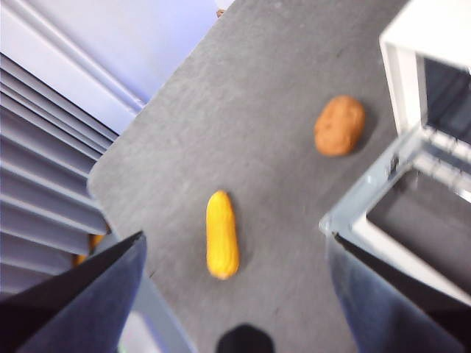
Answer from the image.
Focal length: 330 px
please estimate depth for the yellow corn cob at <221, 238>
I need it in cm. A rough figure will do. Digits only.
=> 48
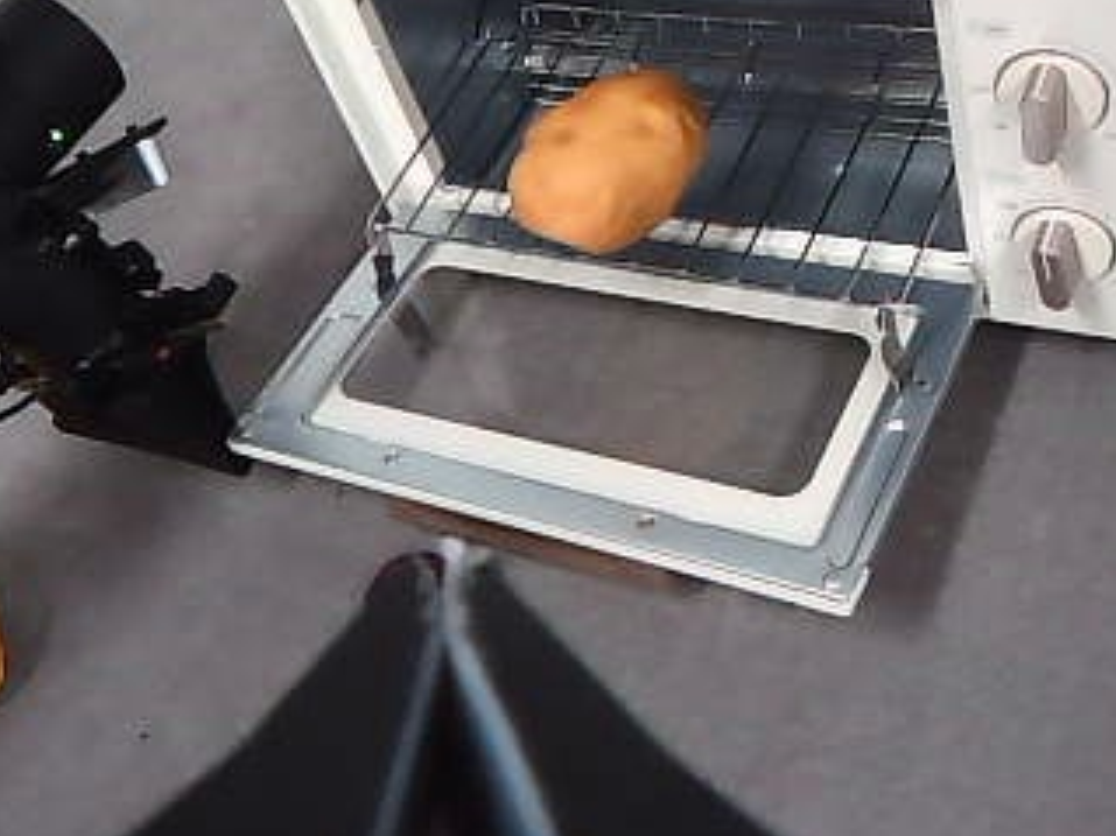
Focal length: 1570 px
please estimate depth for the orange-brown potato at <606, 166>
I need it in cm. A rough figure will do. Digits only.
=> 62
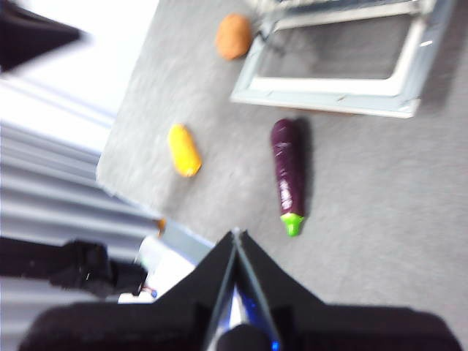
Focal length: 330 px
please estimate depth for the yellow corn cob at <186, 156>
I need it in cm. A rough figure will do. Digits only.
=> 61
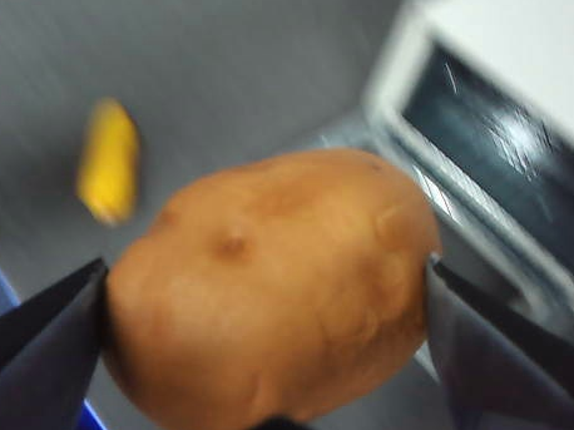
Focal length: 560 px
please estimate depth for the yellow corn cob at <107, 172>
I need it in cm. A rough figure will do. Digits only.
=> 56
